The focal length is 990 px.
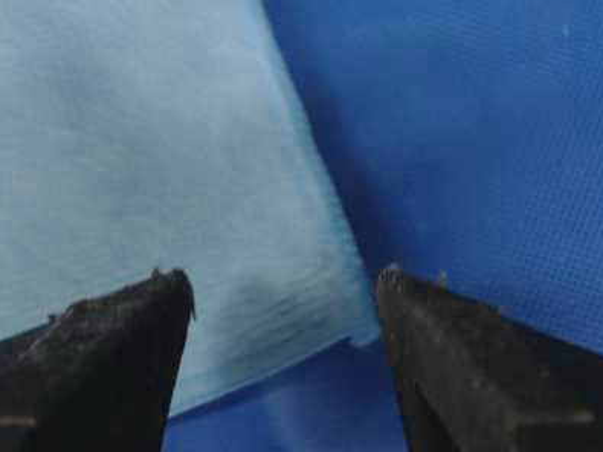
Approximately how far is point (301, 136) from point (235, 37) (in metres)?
0.025

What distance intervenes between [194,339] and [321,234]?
32mm

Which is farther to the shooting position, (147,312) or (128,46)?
(128,46)

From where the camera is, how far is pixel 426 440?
0.423 feet

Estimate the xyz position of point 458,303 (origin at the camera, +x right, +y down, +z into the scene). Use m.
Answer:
(0.021, 0.010, 0.131)

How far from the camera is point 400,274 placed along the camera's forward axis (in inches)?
5.84

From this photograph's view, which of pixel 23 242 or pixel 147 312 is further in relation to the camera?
pixel 23 242

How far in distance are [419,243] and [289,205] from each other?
0.027 metres

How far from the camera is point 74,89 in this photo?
0.646 ft

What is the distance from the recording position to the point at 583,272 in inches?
7.77

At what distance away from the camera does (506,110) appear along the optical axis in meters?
0.203

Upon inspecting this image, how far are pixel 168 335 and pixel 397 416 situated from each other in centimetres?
6.7

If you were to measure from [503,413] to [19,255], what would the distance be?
0.120 metres

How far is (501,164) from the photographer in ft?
0.659

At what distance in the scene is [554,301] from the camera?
0.641ft

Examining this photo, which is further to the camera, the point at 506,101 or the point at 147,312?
the point at 506,101

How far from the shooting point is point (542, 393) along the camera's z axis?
9.7 cm

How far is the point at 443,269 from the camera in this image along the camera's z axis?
196 mm

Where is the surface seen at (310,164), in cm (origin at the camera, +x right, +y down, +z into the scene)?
(0.2, -1.2, 19.6)

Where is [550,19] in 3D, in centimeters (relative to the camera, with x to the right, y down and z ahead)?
(5.2, -4.3, 20.8)

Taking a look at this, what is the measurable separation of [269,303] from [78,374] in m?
0.091
